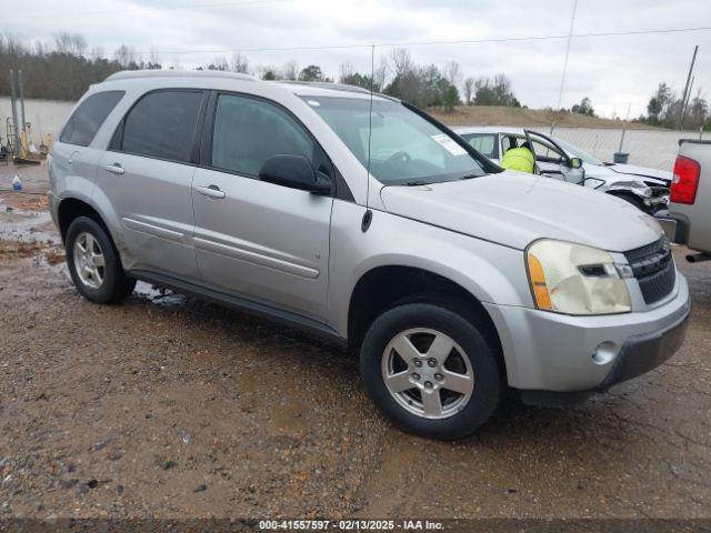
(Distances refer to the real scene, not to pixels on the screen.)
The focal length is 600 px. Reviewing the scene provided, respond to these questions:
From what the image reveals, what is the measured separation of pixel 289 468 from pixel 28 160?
19896 millimetres

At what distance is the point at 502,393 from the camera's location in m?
2.97

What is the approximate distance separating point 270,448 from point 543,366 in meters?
1.38

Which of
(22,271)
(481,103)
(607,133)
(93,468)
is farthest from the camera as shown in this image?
(481,103)

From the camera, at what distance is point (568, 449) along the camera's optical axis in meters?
3.06

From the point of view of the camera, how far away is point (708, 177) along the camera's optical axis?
16.0 ft

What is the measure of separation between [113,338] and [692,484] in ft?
12.0

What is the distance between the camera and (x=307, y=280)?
11.1 ft

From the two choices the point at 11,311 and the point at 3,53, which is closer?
the point at 11,311

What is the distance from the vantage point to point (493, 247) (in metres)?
2.74

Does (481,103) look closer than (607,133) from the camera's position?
No

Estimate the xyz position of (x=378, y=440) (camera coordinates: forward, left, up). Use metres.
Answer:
(3.09, -0.12, -0.90)

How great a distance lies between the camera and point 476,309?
2.90 meters

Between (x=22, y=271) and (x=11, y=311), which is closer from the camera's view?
(x=11, y=311)

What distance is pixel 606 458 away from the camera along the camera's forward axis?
2980mm

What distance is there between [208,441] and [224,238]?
1.28 metres

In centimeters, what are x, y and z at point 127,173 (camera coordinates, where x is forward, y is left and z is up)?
(430, 165, 67)

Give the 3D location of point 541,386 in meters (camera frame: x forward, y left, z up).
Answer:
(2.70, -0.84, -0.55)

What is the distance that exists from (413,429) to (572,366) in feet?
2.91

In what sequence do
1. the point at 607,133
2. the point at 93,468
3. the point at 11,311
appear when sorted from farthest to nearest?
the point at 607,133, the point at 11,311, the point at 93,468

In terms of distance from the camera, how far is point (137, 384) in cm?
358

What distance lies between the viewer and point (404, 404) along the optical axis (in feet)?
10.2

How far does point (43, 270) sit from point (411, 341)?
4.65 metres
